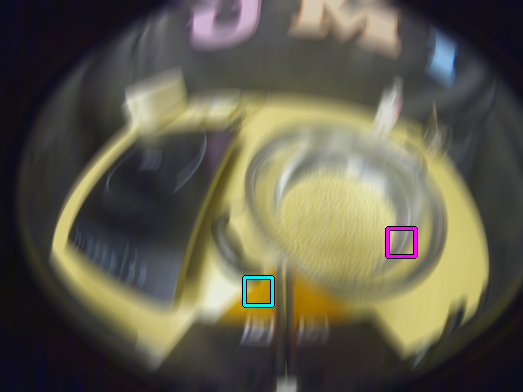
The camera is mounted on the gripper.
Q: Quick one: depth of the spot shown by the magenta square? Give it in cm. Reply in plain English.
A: Somewhere near 18 centimeters.
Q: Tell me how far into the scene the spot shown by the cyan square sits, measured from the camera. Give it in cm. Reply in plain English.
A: Somewhere near 10 centimeters.
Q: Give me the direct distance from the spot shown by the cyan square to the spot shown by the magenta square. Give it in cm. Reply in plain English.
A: 21 centimeters or so.
